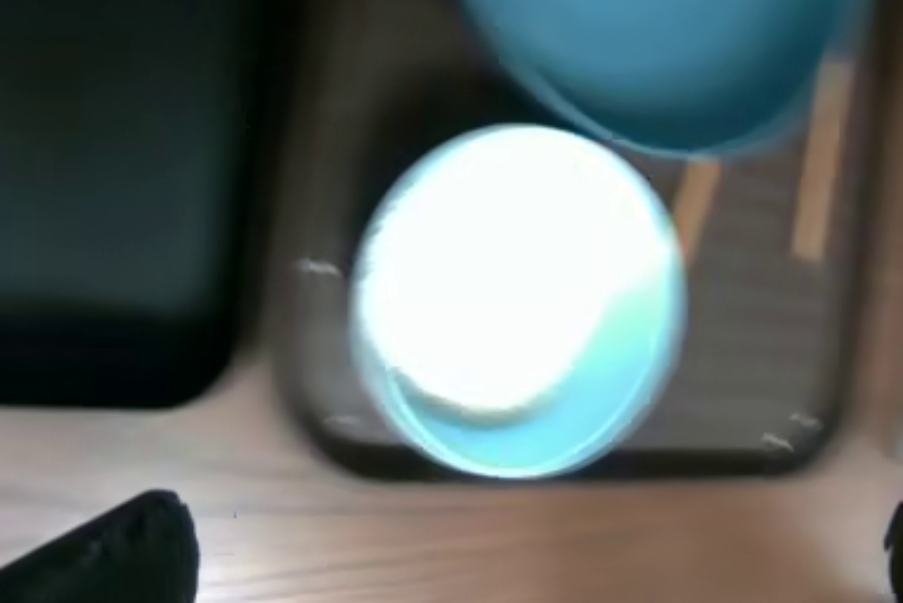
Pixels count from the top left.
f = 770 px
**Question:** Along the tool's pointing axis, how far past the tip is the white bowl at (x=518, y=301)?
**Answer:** 7.6 in

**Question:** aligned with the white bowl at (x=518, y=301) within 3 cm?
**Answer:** No

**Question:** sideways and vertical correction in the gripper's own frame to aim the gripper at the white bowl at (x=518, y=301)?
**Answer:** 0.4 in left; 2.9 in down

